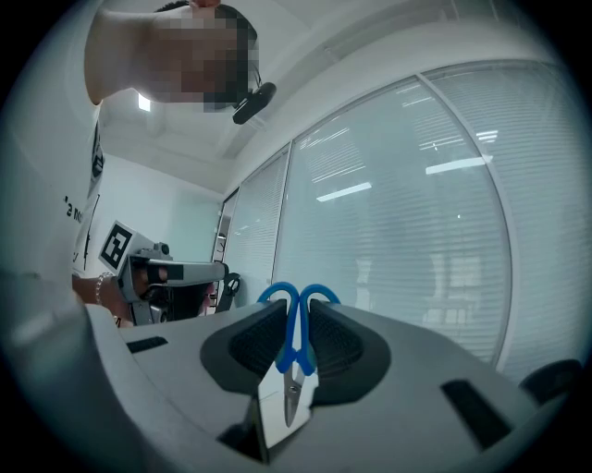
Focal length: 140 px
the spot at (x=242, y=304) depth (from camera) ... 1.050 m
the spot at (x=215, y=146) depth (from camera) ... 2.286 m
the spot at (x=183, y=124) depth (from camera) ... 1.624 m
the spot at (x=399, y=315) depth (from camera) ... 0.366 m
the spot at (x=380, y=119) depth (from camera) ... 0.542 m
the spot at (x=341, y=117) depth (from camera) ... 0.744 m
